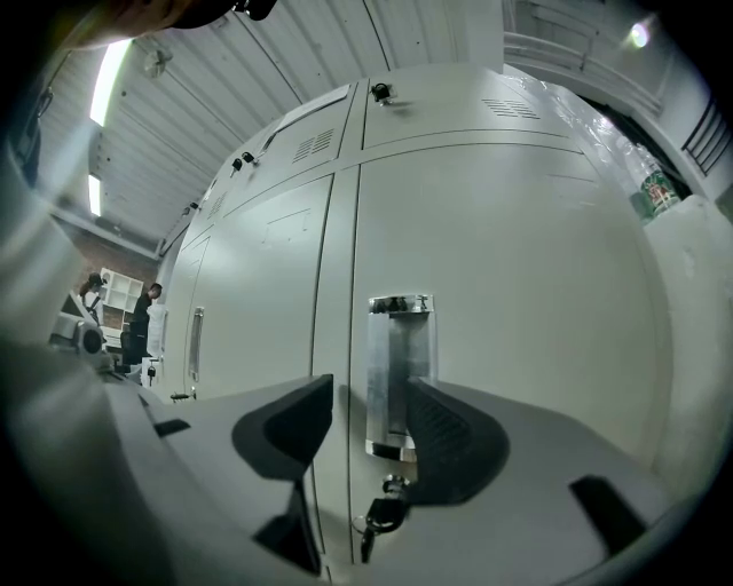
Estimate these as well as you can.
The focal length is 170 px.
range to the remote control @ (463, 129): No remote control visible.
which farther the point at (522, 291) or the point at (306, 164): The point at (306, 164).
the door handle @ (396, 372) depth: 10 centimeters.
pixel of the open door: No open door in view.
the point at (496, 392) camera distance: 7 centimeters.
